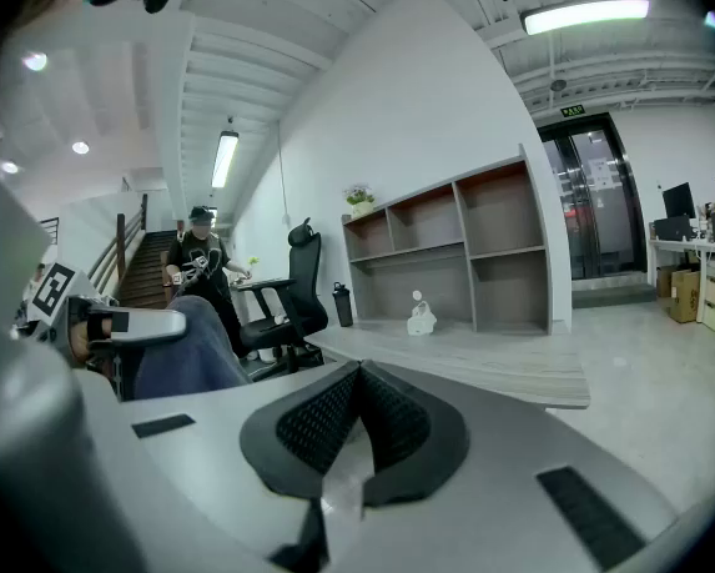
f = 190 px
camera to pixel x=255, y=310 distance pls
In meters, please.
Roughly 1.779 m.

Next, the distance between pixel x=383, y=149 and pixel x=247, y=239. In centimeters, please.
Just about 287.2 cm.

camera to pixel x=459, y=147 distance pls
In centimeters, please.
Depth: 58.2 cm.

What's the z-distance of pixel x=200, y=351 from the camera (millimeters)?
It's about 156 mm away.

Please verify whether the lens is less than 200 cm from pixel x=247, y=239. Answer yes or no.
no

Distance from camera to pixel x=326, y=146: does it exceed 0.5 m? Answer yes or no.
yes

